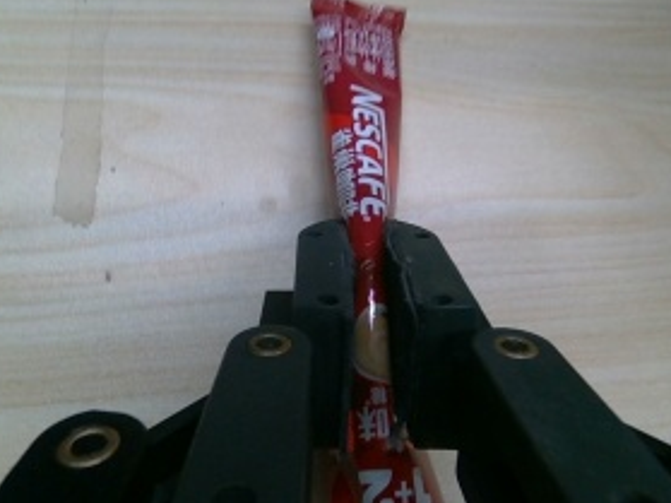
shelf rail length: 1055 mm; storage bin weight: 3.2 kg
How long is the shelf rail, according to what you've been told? 1055 mm
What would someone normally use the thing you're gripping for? Making a cup of instant coffee
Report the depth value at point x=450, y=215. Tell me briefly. Depth: 5.1 inches.
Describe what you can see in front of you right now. My black gripper fingers are closed around a slim red Nescafe sachet with white lettering. Behind it is a pale, wood-grained surface with a brownish strip-shaped mark on the left and a few small dark specks.
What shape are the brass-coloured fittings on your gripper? Round, like rings
